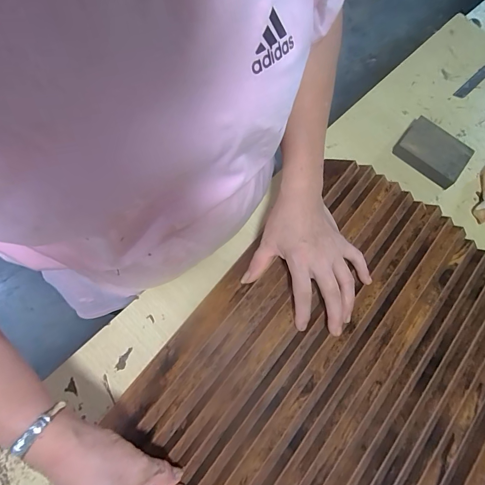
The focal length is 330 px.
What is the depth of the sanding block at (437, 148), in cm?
50.5
